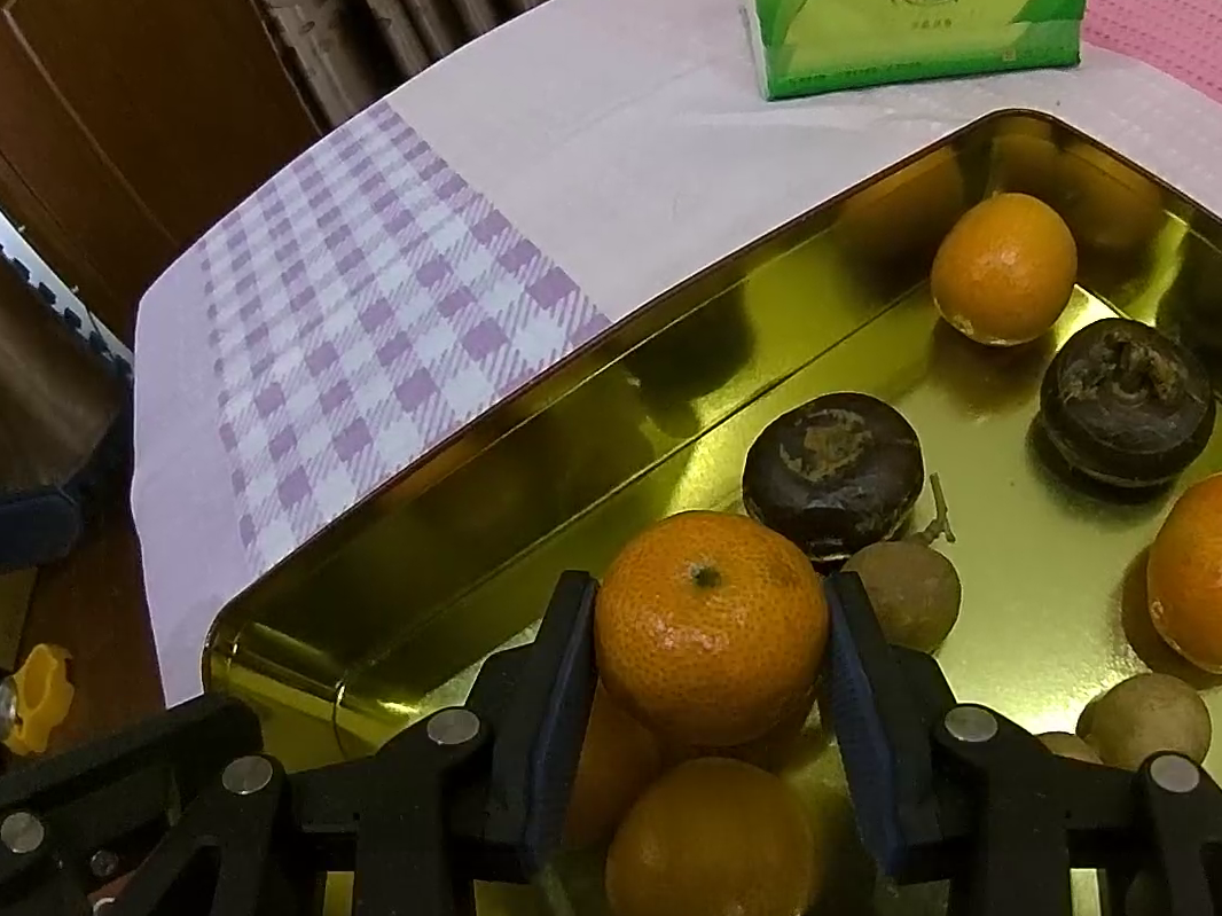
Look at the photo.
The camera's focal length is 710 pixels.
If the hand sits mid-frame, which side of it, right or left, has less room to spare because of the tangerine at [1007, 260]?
right
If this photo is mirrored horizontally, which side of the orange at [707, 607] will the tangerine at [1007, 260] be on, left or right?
left
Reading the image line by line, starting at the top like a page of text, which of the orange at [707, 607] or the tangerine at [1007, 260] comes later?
the orange
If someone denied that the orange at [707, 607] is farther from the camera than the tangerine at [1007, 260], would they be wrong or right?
right
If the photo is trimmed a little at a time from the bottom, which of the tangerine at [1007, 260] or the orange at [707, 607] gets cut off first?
the orange
